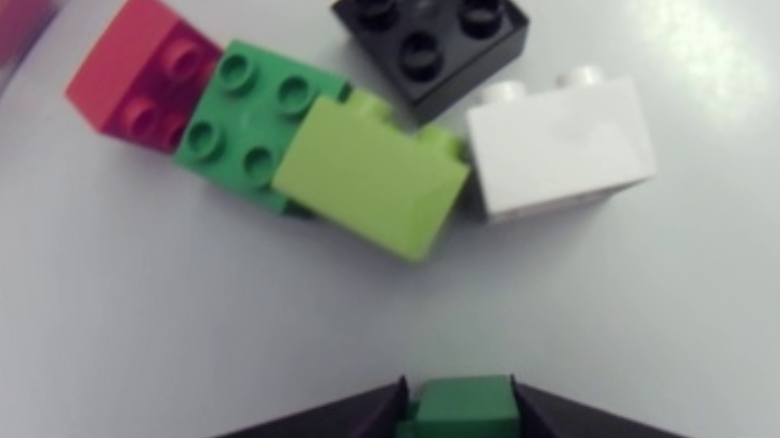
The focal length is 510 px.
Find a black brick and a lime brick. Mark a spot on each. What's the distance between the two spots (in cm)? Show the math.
Black brick: pixel (428, 21), depth ≈ 10.2 cm
Lime brick: pixel (376, 172), depth ≈ 8.8 cm
Gap across the image ≈ 3.7 cm
Depth gap = 10.2 - 8.8 = 1.4 cm
Distance = sqrt(gap across the image^2 + depth gap^2) = sqrt(3.7^2 + 1.4^2) = 4.0 cm
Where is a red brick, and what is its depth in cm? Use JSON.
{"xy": [143, 66], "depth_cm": 9.0}
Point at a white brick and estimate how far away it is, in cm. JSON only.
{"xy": [561, 147], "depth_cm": 8.7}
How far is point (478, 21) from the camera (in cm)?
9.5
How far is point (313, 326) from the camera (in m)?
0.120
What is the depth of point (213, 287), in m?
0.121
